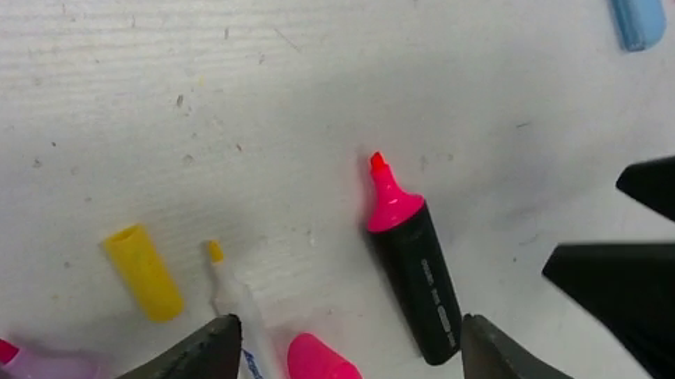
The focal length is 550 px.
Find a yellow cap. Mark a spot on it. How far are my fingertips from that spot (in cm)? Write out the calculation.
Where the fingertips would meet: pixel (357, 325), depth: about 14.8 cm
Yellow cap: pixel (133, 252), depth: about 16.7 cm
Forward = object depth - fingertip depth = 16.7 - 14.8 = 1.9 cm
Right of the fingertips: about -7.0 cm
Down from the fingertips: about -1.9 cm
Total distance = sqrt(forward^2 + right^2 + down^2) = sqrt(1.9^2 + (-7.0)^2 + (-1.9)^2) = 7.5 cm
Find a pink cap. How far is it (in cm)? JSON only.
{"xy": [325, 376], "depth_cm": 19.0}
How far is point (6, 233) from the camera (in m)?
0.151
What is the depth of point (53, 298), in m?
0.160
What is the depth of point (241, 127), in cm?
18.5
